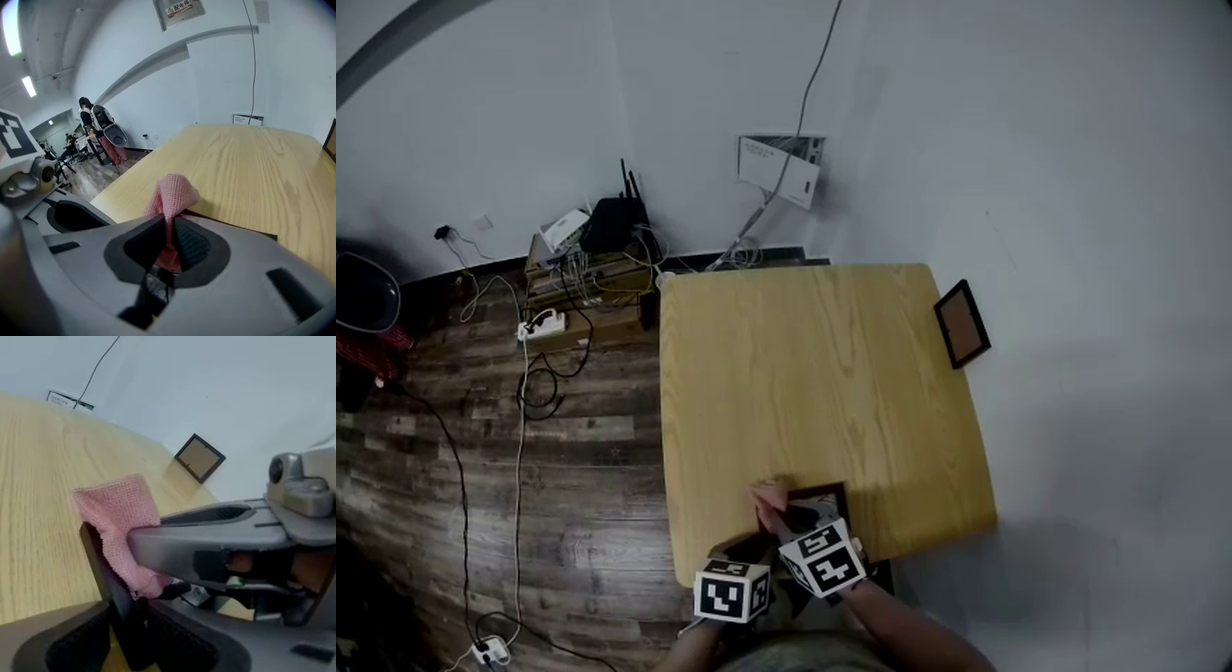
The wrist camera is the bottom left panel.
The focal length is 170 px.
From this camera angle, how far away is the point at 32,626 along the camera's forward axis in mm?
47

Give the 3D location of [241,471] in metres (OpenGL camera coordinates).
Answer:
(0.219, 0.096, -0.500)

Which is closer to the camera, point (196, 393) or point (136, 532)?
point (136, 532)

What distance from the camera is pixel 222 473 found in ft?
1.749

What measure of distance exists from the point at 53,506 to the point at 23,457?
3.48 inches

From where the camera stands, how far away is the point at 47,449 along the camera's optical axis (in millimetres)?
190

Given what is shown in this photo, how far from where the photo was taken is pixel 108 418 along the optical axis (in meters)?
0.933

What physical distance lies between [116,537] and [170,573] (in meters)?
0.047

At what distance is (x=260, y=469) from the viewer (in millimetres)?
468

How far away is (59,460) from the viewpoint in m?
0.190

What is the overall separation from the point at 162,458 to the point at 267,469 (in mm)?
298

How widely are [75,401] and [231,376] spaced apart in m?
0.794

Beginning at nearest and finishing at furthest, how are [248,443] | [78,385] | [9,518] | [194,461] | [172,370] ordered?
[9,518], [248,443], [194,461], [172,370], [78,385]

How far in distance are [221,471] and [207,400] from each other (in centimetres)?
26.7

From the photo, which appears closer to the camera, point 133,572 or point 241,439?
point 133,572

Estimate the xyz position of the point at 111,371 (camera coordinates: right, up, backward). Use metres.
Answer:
(-0.285, 0.782, -0.806)

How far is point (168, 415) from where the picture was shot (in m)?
0.670

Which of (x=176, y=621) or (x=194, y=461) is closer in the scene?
(x=176, y=621)

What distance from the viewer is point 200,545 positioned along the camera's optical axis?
86 mm

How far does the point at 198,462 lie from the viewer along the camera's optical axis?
0.562 metres

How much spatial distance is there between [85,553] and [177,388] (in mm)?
746

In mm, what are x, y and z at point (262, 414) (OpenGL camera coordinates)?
(288, 261, -463)

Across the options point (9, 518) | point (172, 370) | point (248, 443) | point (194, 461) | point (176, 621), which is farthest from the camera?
point (172, 370)
